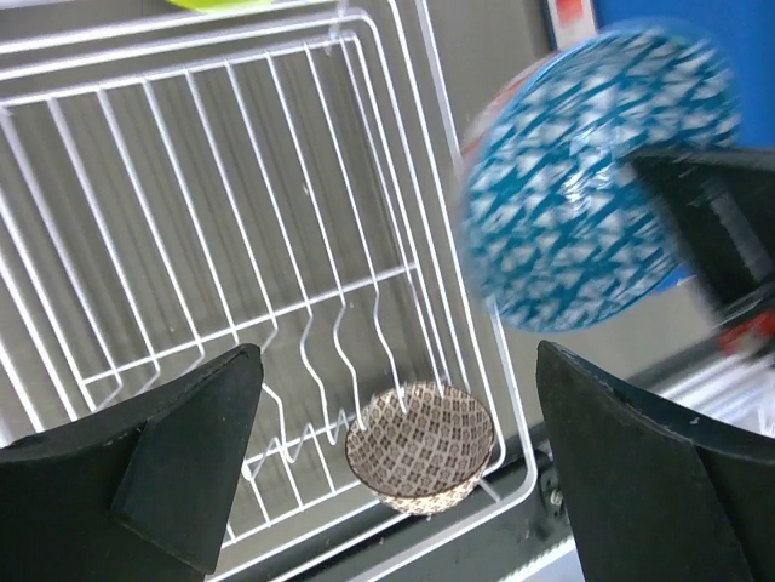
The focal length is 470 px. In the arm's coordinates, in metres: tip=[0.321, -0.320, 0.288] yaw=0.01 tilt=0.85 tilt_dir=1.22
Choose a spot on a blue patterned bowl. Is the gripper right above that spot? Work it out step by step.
Blue patterned bowl: at (563, 239)
Going straight down, the gripper lands at: (281, 289)
Gap right in the image ≈ 0.092 m
Gap up in the image ≈ 0.037 m
Image right, in the arm's axes = (cos(yaw), sin(yaw)) = (cos(0.01), sin(0.01)) = (1.000, 0.010)
Image up, in the arm's axes = (-sin(yaw), cos(yaw)) = (-0.010, 1.000)
Move = gap right * image right + gap up * image up = 0.092 * (1.000, 0.010) + 0.037 * (-0.010, 1.000) = (0.092, 0.038) m
New position = tip + move = (0.321, -0.320) + (0.092, 0.038) = (0.413, -0.282) m
Length of the move = sqrt(0.092^2 + 0.038^2) = 0.100 m
Lined up (within 0.02 m)? 0.100 >= 0.02, so no
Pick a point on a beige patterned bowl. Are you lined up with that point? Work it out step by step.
Beige patterned bowl: at (424, 457)
Going straight down, the gripper lands at: (281, 289)
Gap right in the image ≈ 0.111 m
Gap up in the image ≈ -0.146 m
Image right, in the arm's axes = (cos(yaw), sin(yaw)) = (cos(0.01), sin(0.01)) = (1.000, 0.010)
Image up, in the arm's axes = (-sin(yaw), cos(yaw)) = (-0.010, 1.000)
Move = gap right * image right + gap up * image up = 0.111 * (1.000, 0.010) + (-0.146) * (-0.010, 1.000) = (0.112, -0.145) m
New position = tip + move = (0.321, -0.320) + (0.112, -0.145) = (0.433, -0.465) m
Length of the move = sqrt(0.112^2 + (-0.145)^2) = 0.183 m
Lined up (within 0.02 m)? 0.183 >= 0.02, so no
